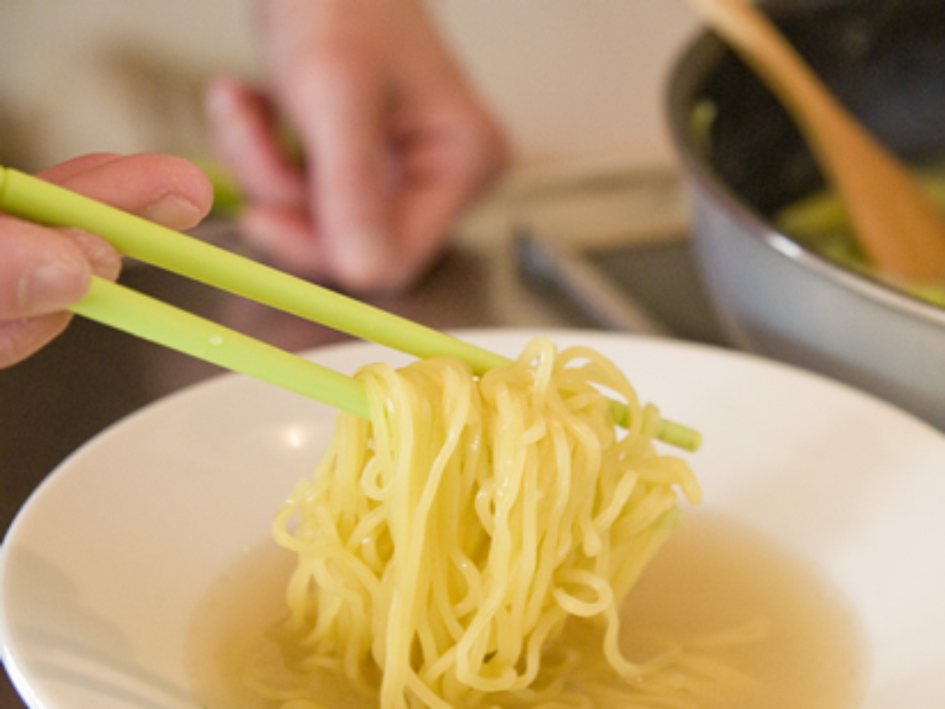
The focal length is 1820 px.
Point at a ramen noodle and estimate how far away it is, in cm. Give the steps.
Position in the image: (475, 533)
Edges: (287, 707), (631, 395)
Apparent size = √((631 - 287)² + (707 - 395)²) = 464 px
True size ≈ 10.0 cm
Distance from the camera = focal length · true size / apparent size = 1820 · 10.0 / 464 = 39.2 cm
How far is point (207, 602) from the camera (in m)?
0.403
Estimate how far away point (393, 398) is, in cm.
37.5
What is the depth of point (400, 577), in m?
0.386
